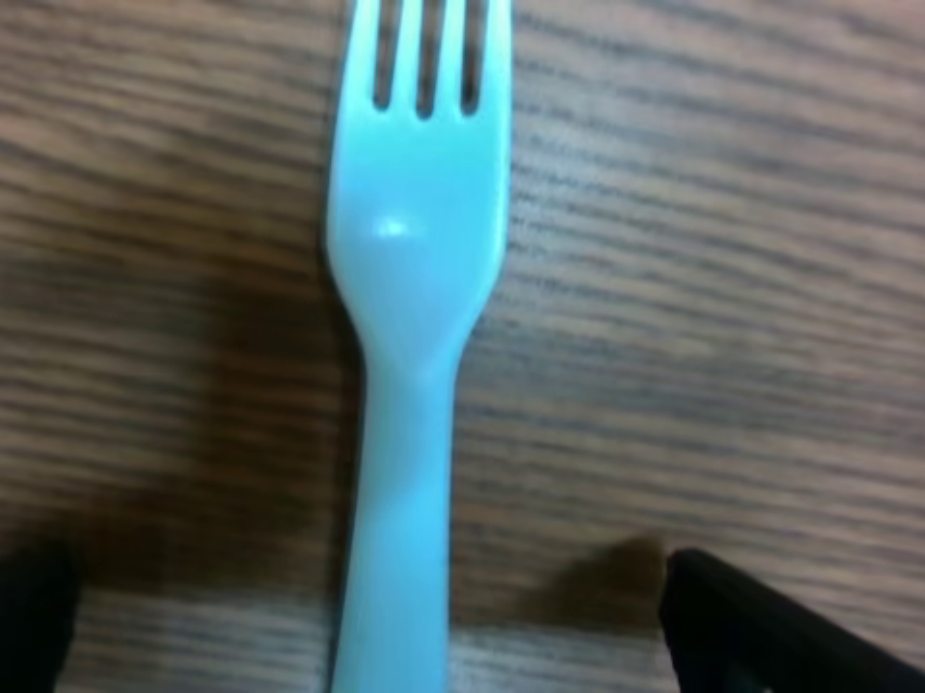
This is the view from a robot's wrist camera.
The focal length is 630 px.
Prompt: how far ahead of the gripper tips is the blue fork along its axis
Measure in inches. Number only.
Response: 0.7

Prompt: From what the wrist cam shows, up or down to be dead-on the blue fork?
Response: up

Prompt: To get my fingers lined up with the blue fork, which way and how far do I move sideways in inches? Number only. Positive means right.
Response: +0.3

